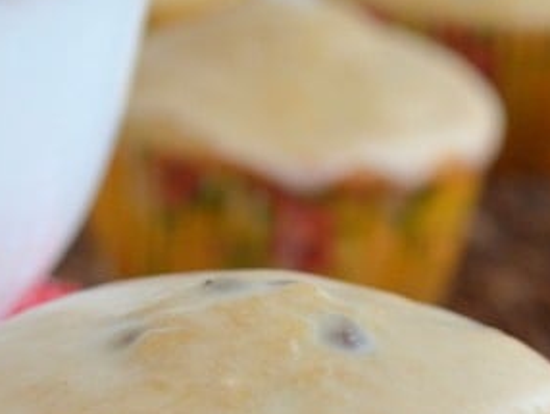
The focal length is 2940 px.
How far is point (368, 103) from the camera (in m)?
0.528
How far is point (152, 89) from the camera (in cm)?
53.6
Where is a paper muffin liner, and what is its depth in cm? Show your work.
Location: (283, 222)
Edges: (95, 210), (464, 237)
Apparent span = sqrt((464 - 95)**2 + (237 - 210)**2) = 370 px
True span ~ 6.7 cm
Depth = focal length * true span / apparent span = 2940 * 6.7 / 370 = 53.2 cm
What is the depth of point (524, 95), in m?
0.652
